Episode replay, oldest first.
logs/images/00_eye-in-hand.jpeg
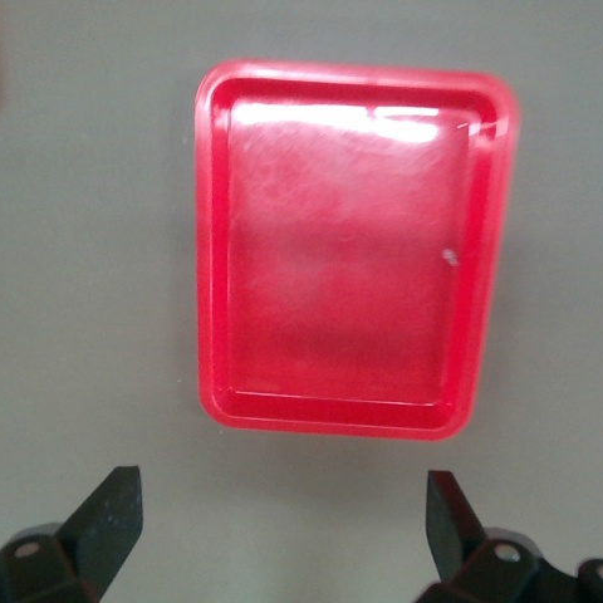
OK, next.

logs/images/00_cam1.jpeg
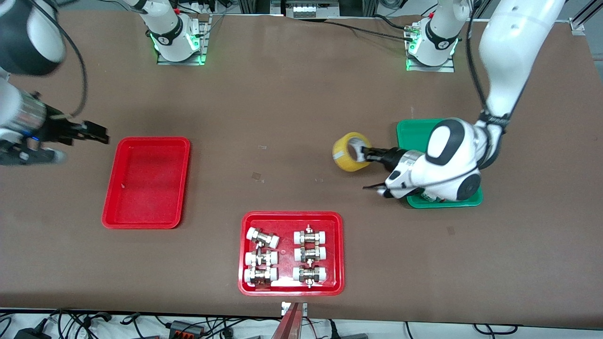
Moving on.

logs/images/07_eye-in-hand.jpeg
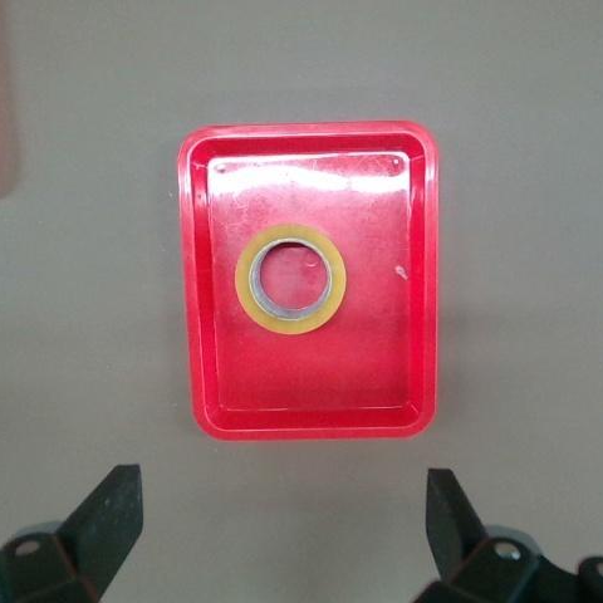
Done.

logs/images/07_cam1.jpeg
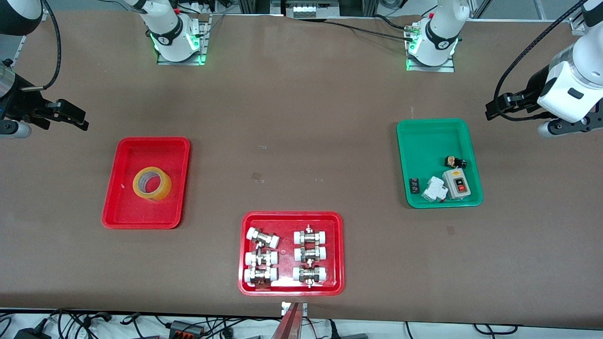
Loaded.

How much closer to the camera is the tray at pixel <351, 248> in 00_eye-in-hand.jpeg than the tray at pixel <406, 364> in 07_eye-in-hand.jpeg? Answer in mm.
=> 90 mm
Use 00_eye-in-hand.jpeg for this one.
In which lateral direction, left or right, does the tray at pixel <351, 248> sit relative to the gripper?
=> Right
